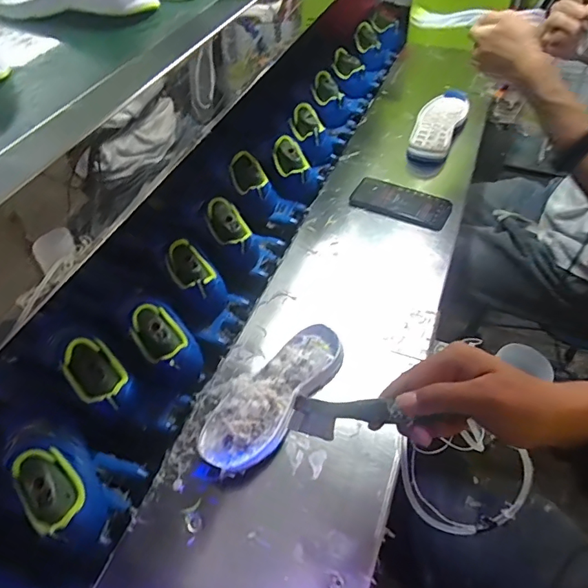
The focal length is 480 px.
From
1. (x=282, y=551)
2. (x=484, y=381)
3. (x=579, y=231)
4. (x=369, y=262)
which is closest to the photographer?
(x=484, y=381)

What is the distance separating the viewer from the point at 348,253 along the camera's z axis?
2.408 ft

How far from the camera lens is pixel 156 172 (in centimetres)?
110.8

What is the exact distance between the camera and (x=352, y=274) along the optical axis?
714 millimetres

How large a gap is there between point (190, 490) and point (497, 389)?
33.7 cm

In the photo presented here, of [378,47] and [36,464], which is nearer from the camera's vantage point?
[36,464]

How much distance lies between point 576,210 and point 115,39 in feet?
2.414

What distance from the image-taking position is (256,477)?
520 mm

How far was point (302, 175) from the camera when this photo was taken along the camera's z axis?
843mm

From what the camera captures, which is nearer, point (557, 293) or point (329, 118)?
point (557, 293)

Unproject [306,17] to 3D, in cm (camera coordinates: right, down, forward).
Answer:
(3.3, -72.8, 127.6)

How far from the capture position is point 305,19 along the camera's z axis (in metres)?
1.282

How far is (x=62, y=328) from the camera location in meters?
0.704

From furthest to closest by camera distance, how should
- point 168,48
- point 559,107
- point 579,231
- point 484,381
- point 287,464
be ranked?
point 168,48 → point 579,231 → point 559,107 → point 287,464 → point 484,381

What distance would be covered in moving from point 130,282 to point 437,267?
1.546 ft

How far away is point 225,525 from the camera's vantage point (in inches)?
19.02

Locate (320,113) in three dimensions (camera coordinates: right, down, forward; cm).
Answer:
(5.4, -37.5, 100.6)

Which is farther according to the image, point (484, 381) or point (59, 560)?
point (59, 560)

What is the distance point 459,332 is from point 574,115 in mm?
870

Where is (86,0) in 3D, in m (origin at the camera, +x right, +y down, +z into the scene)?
(-0.221, -0.312, 0.516)

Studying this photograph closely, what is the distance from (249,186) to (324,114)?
306 mm

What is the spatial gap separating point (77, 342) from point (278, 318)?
0.252 meters

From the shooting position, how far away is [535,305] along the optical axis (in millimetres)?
871
